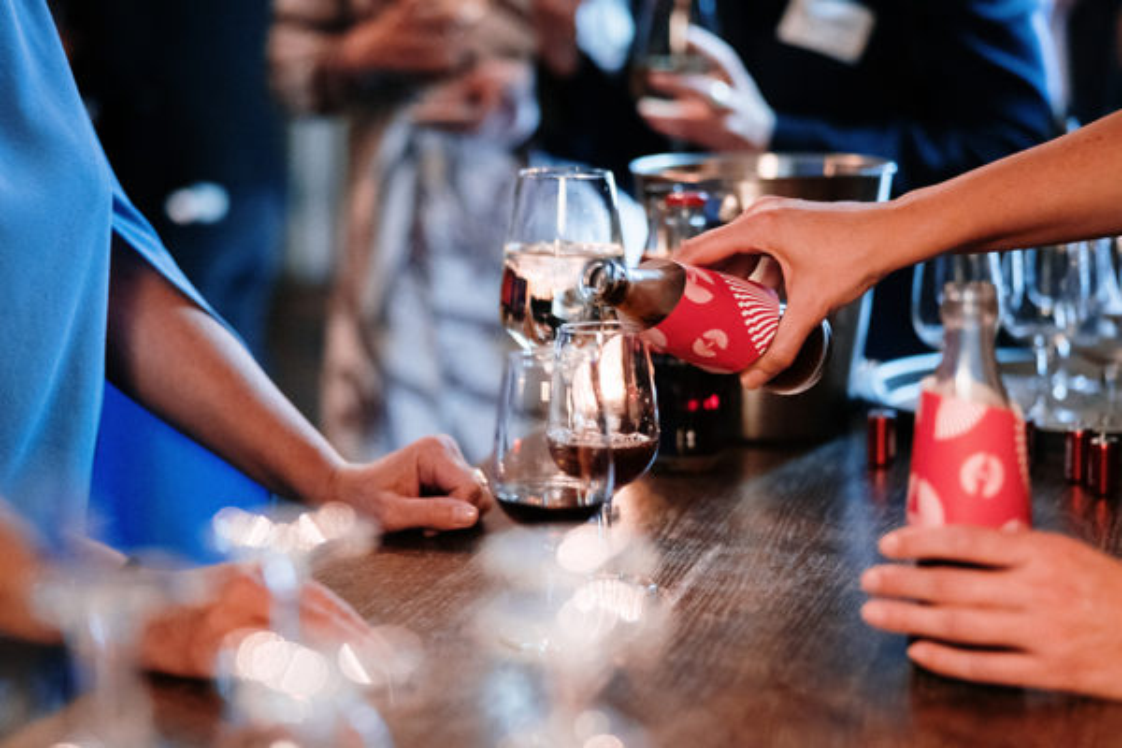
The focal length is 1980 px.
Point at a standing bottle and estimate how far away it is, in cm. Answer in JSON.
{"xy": [681, 380], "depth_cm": 149.0}
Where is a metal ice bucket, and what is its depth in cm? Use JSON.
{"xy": [795, 184], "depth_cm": 154.2}
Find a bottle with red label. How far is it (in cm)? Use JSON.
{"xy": [704, 316], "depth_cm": 126.2}
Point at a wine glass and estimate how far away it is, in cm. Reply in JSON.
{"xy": [603, 402], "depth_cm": 119.7}
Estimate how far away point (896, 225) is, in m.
1.273
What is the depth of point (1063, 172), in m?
1.259
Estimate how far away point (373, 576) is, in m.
1.232
